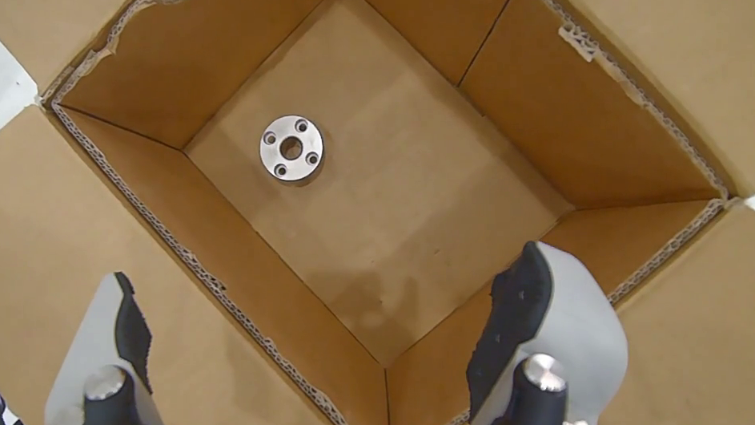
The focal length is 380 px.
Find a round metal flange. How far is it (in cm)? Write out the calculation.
Location: (291, 147)
Endpoints: (291, 115), (291, 183)
Apparent size = 183 - 115 = 68 px
Real size ≈ 6.0 cm
Depth = focal length * real size / apparent size = 380 * 6.0 / 68 = 33.5 cm
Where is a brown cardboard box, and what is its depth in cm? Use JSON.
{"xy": [565, 45], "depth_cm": 18.9}
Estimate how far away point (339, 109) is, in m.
0.345
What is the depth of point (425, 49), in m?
0.319
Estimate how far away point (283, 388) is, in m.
0.208
